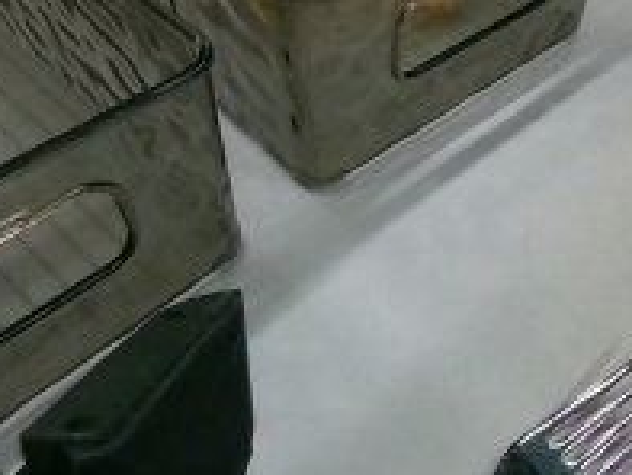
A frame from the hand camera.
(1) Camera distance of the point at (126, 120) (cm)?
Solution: 16 cm.
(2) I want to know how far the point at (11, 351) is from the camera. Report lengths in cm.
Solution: 18 cm.
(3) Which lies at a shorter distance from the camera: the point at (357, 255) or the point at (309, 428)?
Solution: The point at (309, 428).
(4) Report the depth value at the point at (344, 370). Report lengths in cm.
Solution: 20 cm.
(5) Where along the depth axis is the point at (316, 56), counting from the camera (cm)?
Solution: 20 cm.
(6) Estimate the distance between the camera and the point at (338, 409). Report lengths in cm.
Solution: 20 cm.
